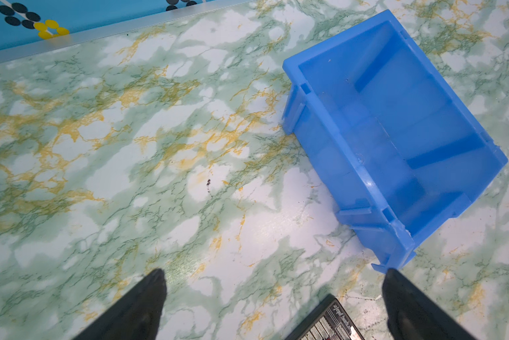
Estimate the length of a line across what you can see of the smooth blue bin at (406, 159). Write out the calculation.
Real size: about 24.9 cm
Edges: (310, 47), (446, 220)
Size in pixels = sqrt((446 - 310)^2 + (220 - 47)^2) = 220 px
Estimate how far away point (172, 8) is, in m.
0.381
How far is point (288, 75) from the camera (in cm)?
23.1
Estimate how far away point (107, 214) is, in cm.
26.9
